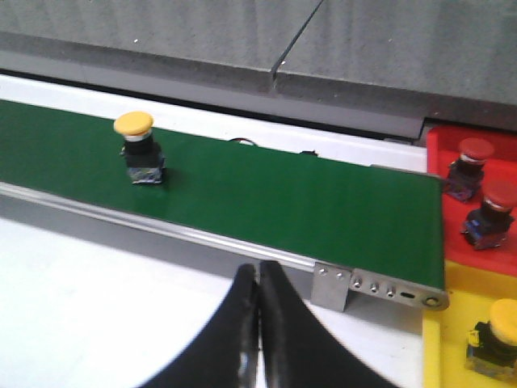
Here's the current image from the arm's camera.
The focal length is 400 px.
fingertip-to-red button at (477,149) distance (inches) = 17
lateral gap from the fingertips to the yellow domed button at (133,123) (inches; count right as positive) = -5
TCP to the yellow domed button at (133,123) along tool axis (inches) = 12
